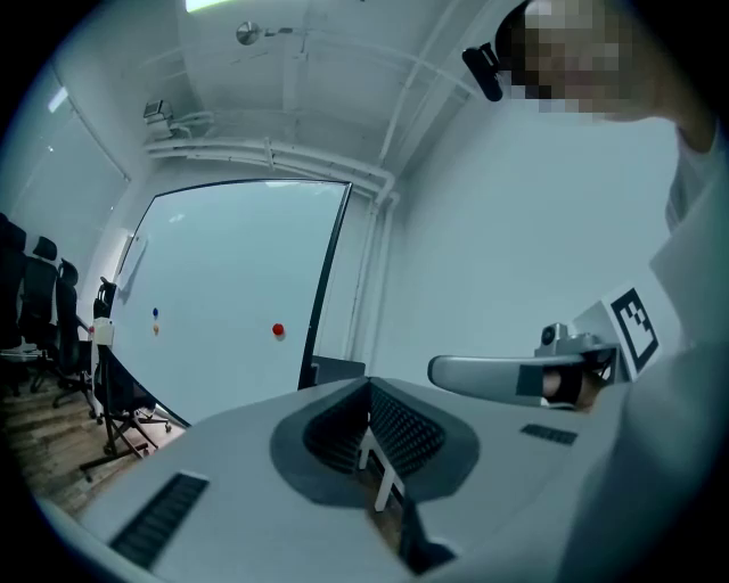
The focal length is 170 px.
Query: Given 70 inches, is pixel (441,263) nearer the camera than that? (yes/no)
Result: yes
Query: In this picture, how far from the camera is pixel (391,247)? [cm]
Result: ~183.0 centimetres
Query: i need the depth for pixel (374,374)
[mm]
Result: ~1516 millimetres
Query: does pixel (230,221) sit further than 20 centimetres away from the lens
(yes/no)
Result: yes
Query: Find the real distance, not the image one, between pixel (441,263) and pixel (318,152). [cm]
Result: ~153.2 centimetres
